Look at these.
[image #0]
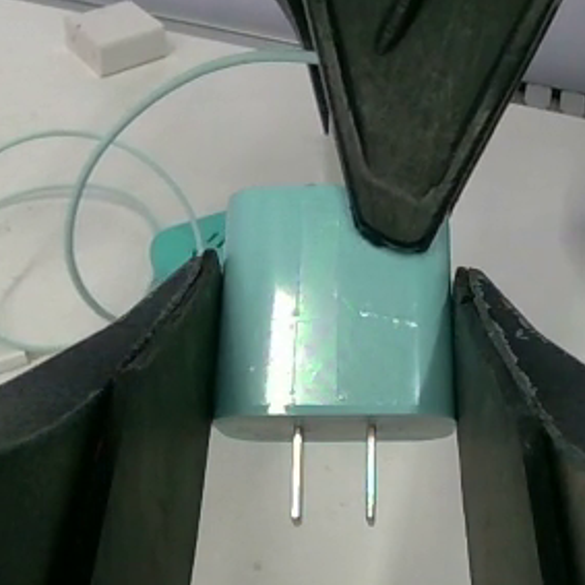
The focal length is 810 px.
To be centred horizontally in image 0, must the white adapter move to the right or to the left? right
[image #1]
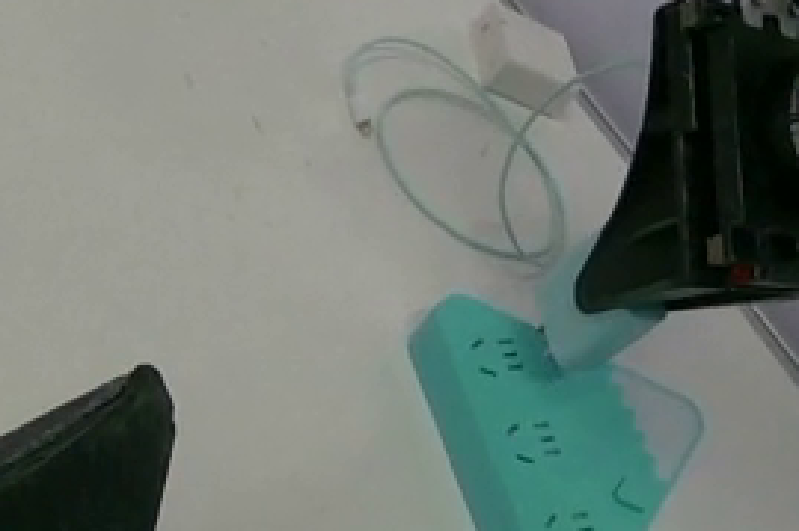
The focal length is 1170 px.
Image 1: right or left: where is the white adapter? right
